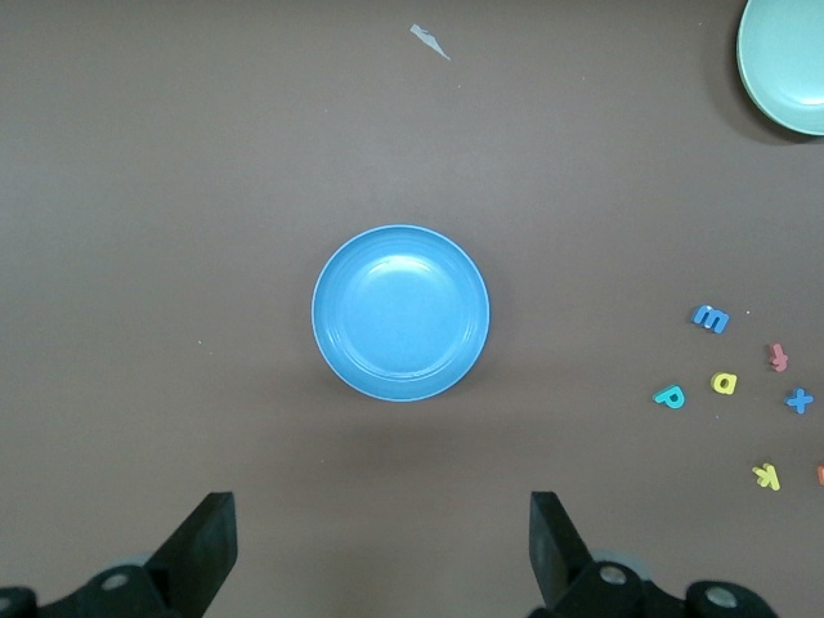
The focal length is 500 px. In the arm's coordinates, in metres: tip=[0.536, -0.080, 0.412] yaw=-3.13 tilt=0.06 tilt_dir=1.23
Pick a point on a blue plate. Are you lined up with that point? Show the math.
Blue plate: pixel (402, 301)
Spot straight below the gripper: (414, 316)
Error right in the picture ≈ -0.014 m
Error up in the picture ≈ 0.017 m
Picture right, in the arm's axes = (cos(yaw), sin(yaw)) = (cos(-3.13), sin(-3.13)) = (-1.000, -0.012)
Picture up, in the arm's axes = (-sin(yaw), cos(yaw)) = (0.012, -1.000)
Move = error right × picture right + error up × picture up = -0.014 × (-1.000, -0.012) + 0.017 × (0.012, -1.000) = (0.014, -0.017) m
New position = tip + move = (0.536, -0.080) + (0.014, -0.017) = (0.550, -0.097) m
Length of the move = √(0.014² + (-0.017)²) = 0.022 m
Lined up (within 0.02 m)? 0.022 ≥ 0.02, so no
